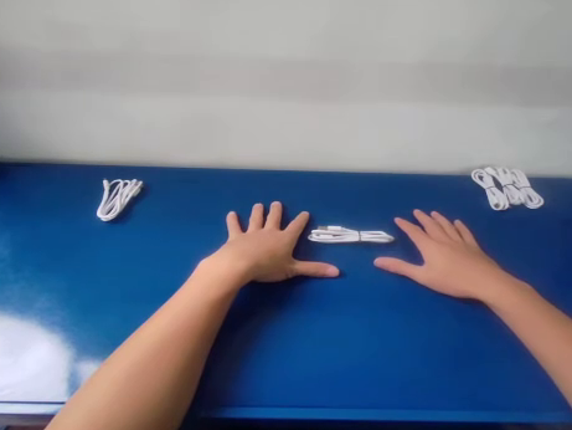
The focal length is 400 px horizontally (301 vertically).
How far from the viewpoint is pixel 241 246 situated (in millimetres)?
436

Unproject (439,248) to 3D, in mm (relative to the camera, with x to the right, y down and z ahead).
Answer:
(181, 49, 481)

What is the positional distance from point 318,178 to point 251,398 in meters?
0.373

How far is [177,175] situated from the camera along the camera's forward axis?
0.599 meters

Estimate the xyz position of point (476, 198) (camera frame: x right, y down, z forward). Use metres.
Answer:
(0.282, -0.035, 0.586)

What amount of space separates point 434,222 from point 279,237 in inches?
8.29

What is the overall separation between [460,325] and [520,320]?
5.4 cm

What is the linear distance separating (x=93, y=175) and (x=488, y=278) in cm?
55.4

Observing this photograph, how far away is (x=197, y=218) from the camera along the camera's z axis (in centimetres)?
54.7

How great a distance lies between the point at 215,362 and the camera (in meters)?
0.379

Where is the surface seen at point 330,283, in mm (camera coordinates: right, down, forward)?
(49, 94, 458)

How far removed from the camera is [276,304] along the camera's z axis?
434 mm

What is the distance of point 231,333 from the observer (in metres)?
0.400

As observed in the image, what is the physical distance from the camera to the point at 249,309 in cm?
42.5

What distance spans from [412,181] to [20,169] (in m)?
0.605

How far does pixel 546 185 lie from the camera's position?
641 mm

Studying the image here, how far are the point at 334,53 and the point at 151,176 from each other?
35.2 centimetres

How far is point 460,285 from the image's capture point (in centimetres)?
44.2
